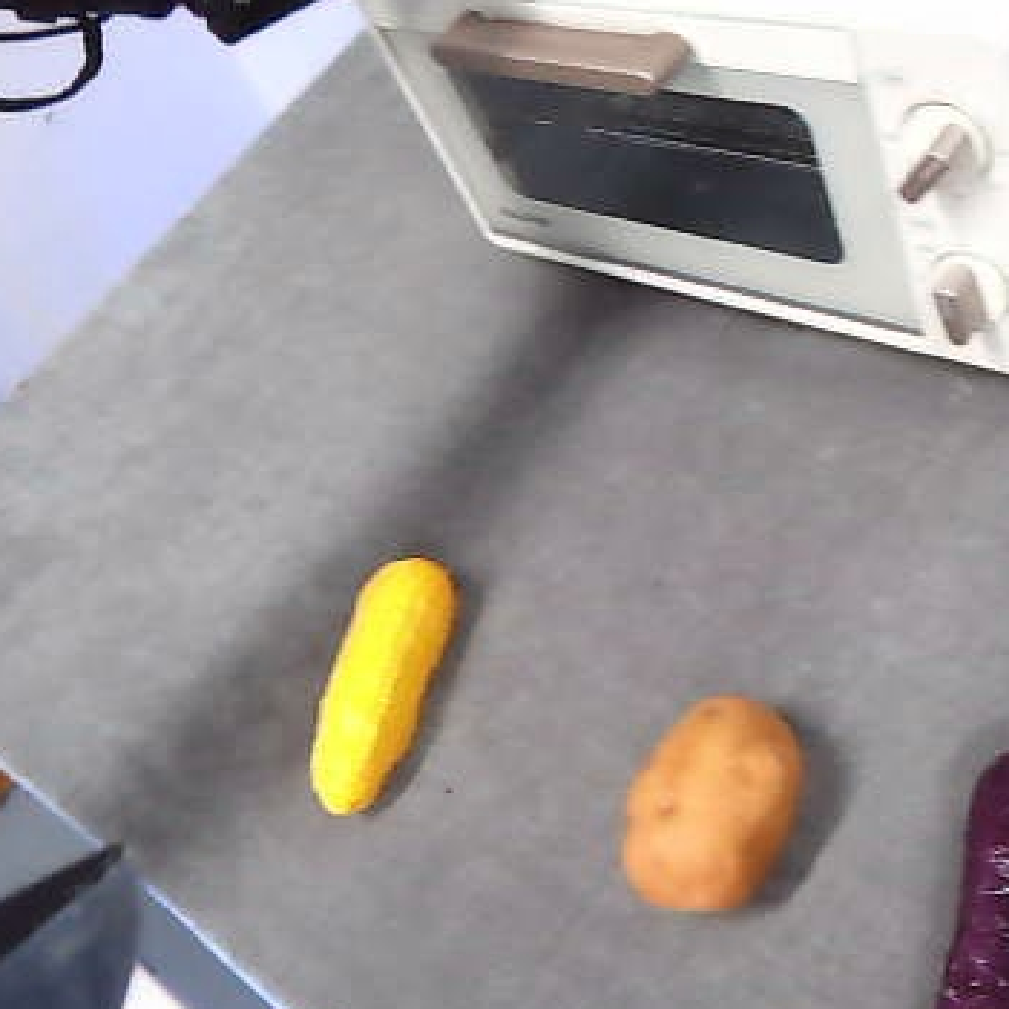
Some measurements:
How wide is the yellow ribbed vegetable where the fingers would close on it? Approximately 4.3 cm.
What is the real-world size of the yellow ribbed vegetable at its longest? Approximately 13.2 cm.
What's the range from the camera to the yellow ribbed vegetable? Approximately 62.1 cm.
